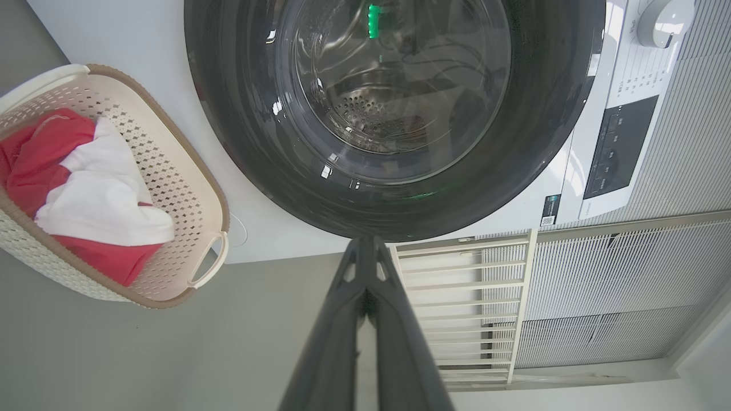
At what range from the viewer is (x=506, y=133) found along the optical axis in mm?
393

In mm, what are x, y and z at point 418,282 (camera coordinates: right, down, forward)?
(387, 476, 2042)

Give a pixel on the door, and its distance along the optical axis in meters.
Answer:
(257, 160), 0.431 meters

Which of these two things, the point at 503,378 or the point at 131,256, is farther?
the point at 503,378

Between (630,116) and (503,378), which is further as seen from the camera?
(503,378)

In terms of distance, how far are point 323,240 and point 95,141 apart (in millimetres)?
371

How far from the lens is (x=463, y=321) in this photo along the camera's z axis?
7.217 ft

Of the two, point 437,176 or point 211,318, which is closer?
point 437,176

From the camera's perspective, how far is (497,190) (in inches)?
16.78

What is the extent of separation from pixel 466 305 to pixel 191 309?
6.400 ft

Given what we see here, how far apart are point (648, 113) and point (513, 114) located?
0.721 ft

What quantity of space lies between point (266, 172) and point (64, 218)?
0.24 meters

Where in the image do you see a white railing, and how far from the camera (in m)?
(457, 297), 2.060 m

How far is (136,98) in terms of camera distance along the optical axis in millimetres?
371

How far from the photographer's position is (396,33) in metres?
0.38

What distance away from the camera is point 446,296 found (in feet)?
6.79

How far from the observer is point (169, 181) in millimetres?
484

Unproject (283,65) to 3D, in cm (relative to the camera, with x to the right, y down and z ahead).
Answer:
(-12.2, -22.6, 40.3)

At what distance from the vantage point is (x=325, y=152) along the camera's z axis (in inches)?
18.86
